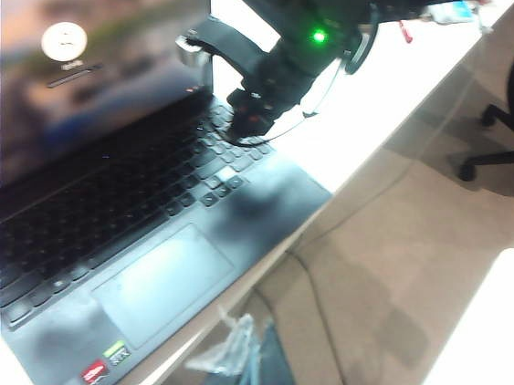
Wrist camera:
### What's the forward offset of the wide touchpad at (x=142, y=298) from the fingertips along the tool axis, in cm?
approximately 23.2 cm

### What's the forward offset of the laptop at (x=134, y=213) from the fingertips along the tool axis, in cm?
approximately 31.9 cm

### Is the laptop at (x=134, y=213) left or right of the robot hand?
left

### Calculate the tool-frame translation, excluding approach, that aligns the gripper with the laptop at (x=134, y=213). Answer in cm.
left: 18.0 cm; down: 19.4 cm

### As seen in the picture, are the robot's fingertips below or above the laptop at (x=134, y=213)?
below

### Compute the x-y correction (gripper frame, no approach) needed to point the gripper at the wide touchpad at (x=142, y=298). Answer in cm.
left: 14.9 cm; down: 23.5 cm

